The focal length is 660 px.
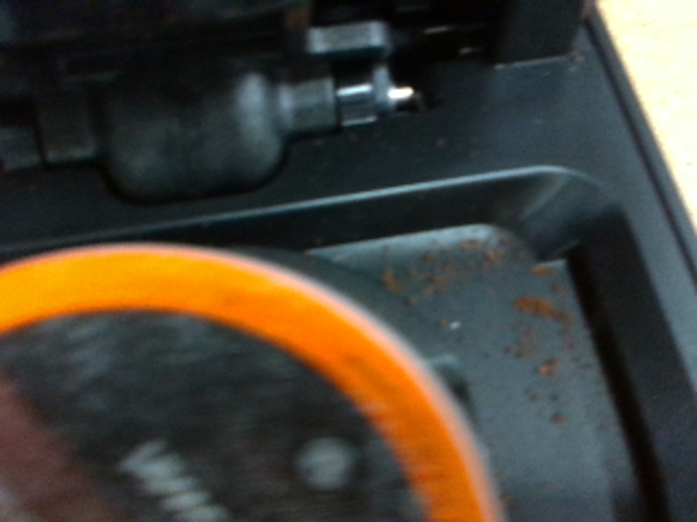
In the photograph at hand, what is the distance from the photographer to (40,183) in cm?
8.4

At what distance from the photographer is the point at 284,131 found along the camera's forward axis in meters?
0.09

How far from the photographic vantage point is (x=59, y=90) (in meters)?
0.08

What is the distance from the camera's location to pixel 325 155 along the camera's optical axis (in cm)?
8.7

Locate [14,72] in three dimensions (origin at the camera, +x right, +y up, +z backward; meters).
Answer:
(-0.040, 0.022, -0.078)

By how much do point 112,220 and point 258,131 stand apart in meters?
0.02

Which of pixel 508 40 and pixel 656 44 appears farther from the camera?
pixel 656 44

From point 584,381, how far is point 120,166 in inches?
2.48

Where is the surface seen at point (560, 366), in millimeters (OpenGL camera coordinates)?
(25, -13, -83)

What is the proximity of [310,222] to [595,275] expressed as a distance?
0.04m

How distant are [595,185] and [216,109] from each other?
0.05 meters

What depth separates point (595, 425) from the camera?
0.08 meters

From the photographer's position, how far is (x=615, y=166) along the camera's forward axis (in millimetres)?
85

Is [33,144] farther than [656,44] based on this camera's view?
No

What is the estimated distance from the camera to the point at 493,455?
0.257 feet

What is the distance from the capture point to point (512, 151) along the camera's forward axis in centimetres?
8.6

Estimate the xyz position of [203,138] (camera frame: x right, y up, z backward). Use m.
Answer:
(-0.019, 0.015, -0.082)

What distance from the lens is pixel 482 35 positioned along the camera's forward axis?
9.6 cm

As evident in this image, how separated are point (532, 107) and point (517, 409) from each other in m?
0.04
